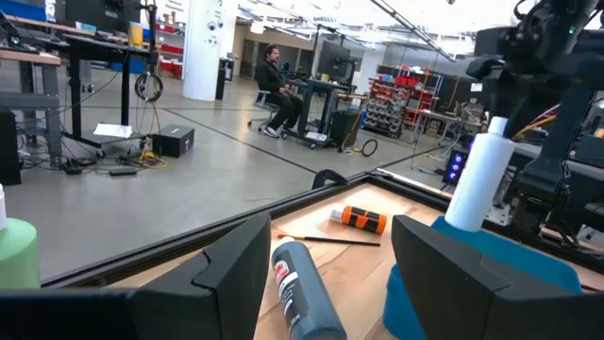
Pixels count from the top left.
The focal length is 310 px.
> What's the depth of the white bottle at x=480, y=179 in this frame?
0.42 meters.
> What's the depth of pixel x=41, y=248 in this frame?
1.57 meters.
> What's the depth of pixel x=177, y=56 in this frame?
5.34 meters.
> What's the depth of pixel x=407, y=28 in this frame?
5.08 meters.
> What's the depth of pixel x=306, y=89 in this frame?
4.40 meters.
